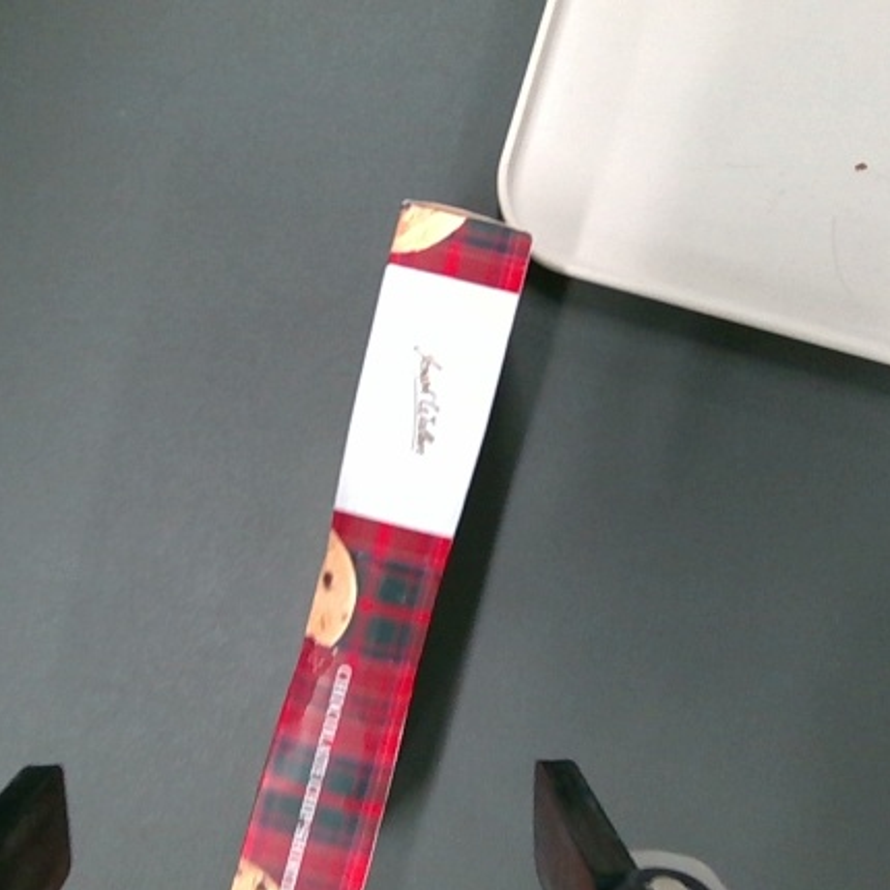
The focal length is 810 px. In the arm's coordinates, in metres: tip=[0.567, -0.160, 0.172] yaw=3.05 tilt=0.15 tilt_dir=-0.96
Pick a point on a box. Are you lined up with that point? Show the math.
Box: pixel (383, 582)
Going straight down, the gripper lands at: (335, 672)
Offset right in the picture ~ 0.015 m
Offset up in the picture ~ 0.027 m
Picture right, in the arm's axes = (cos(yaw), sin(yaw)) = (cos(3.05), sin(3.05)) = (-0.996, 0.091)
Picture up, in the arm's axes = (-sin(yaw), cos(yaw)) = (-0.091, -0.996)
Move = offset right * picture right + offset up * picture up = 0.015 * (-0.996, 0.091) + 0.027 * (-0.091, -0.996) = (-0.017, -0.026) m
New position = tip + move = (0.567, -0.160) + (-0.017, -0.026) = (0.550, -0.186) m
Distance to move = sqrt((-0.017)**2 + (-0.026)**2) = 0.031 m
Lined up (within 0.02 m)? 0.031 >= 0.02, so no
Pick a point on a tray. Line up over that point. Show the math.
Tray: pixel (762, 166)
Going straight down, the gripper lands at: (335, 672)
Offset right in the picture ~ 0.151 m
Offset up in the picture ~ 0.170 m
Picture right, in the arm's axes = (cos(yaw), sin(yaw)) = (cos(3.05), sin(3.05)) = (-0.996, 0.091)
Picture up, in the arm's axes = (-sin(yaw), cos(yaw)) = (-0.091, -0.996)
Move = offset right * picture right + offset up * picture up = 0.151 * (-0.996, 0.091) + 0.170 * (-0.091, -0.996) = (-0.166, -0.156) m
New position = tip + move = (0.567, -0.160) + (-0.166, -0.156) = (0.401, -0.316) m
Distance to move = sqrt((-0.166)**2 + (-0.156)**2) = 0.228 m
Lined up before moving (within 0.02 m)? 0.228 >= 0.02, so no
